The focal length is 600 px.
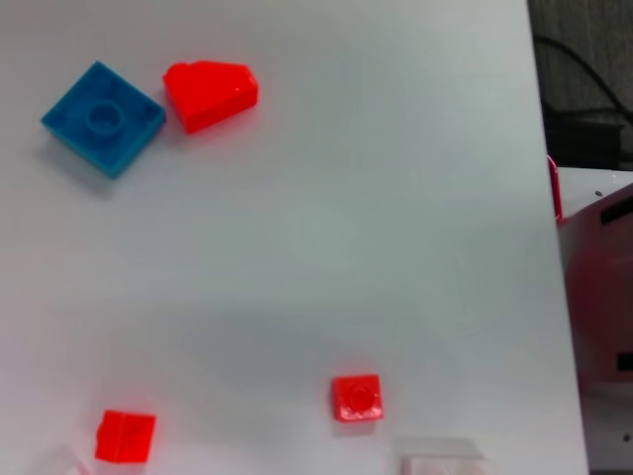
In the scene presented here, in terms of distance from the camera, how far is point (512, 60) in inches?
10.59

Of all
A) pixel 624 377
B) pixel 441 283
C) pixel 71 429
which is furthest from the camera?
pixel 624 377

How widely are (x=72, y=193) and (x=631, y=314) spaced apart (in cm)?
52.5

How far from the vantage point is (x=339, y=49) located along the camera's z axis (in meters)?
0.259

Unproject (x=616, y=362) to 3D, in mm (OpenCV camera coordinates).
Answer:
(297, 117, 589)

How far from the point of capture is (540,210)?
25.4cm

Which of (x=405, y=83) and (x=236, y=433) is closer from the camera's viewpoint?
(x=236, y=433)

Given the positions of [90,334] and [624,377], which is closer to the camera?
[90,334]

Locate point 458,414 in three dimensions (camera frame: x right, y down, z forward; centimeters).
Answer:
(5.6, 6.5, 22.9)

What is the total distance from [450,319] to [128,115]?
0.482 ft

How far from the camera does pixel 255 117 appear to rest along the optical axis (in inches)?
9.71

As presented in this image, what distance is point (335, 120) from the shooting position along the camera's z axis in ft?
0.824

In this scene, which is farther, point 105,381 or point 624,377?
point 624,377

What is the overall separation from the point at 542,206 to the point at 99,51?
192mm

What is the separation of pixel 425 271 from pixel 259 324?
0.227ft

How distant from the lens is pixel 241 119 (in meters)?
0.246

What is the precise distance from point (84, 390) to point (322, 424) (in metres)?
0.085

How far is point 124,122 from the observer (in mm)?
227

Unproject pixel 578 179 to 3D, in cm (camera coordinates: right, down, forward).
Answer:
(35.0, -8.1, 79.3)

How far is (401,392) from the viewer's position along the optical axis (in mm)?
228

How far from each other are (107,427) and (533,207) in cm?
18.5

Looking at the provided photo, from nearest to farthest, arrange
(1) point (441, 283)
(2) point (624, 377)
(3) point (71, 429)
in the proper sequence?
(3) point (71, 429)
(1) point (441, 283)
(2) point (624, 377)

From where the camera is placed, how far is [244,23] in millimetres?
256
